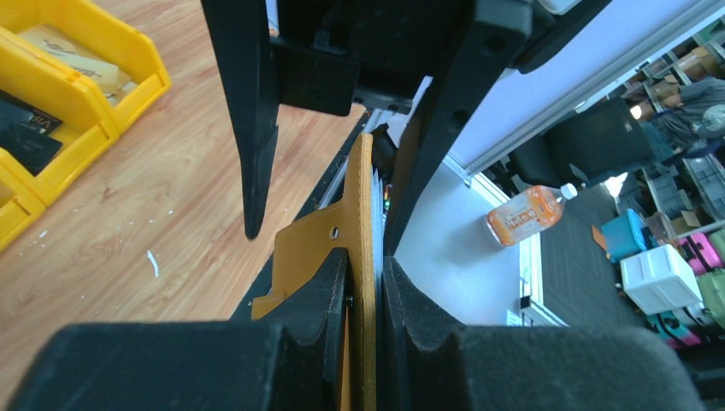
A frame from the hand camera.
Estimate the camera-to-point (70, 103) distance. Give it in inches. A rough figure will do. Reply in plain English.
Its depth is about 16 inches.
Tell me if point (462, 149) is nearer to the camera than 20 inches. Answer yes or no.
no
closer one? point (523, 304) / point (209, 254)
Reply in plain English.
point (209, 254)
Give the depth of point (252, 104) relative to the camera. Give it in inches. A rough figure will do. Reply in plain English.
It's roughly 6 inches from the lens.
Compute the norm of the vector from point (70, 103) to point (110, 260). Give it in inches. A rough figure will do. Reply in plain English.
That's roughly 7 inches.
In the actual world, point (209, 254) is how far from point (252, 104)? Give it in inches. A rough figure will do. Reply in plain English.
Around 15 inches.
